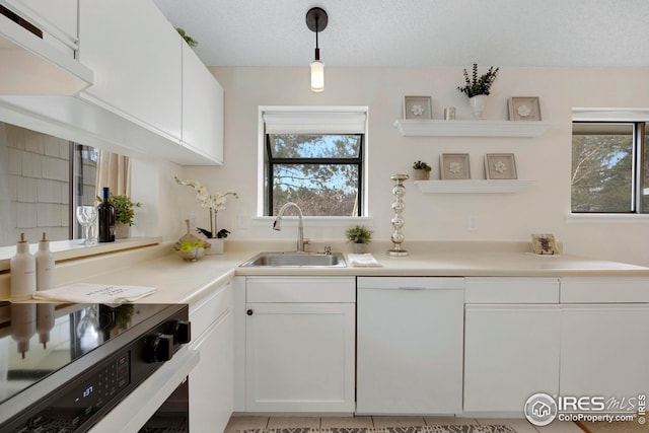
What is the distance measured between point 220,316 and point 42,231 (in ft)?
3.61

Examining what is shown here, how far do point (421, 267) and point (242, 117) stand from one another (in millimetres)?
1634

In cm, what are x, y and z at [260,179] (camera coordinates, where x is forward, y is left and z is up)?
(232, 48, 27)

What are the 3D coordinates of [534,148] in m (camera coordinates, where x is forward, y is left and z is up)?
(2.27, -1.54, 0.50)

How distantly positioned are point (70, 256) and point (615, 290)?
260cm

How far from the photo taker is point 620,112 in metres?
2.29

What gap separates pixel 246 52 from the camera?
2.12 meters

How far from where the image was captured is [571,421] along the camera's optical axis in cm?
171

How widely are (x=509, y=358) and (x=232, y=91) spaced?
2427mm

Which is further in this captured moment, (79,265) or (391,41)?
(391,41)

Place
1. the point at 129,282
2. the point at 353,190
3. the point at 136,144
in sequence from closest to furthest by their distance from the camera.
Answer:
the point at 129,282 → the point at 136,144 → the point at 353,190

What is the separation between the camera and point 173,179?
212 centimetres

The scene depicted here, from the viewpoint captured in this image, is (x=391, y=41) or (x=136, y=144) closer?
(x=136, y=144)

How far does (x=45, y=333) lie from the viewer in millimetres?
734

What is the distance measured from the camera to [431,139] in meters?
2.27

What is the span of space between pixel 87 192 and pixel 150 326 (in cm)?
160

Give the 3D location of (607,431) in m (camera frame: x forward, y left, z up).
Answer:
(1.64, -1.50, -1.14)

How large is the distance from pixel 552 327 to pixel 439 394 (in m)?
0.68

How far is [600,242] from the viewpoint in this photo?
2.27 metres

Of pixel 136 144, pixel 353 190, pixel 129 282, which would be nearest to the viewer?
pixel 129 282

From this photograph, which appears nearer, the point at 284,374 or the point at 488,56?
the point at 284,374

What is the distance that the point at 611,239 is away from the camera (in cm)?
227

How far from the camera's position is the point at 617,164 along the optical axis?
2408mm
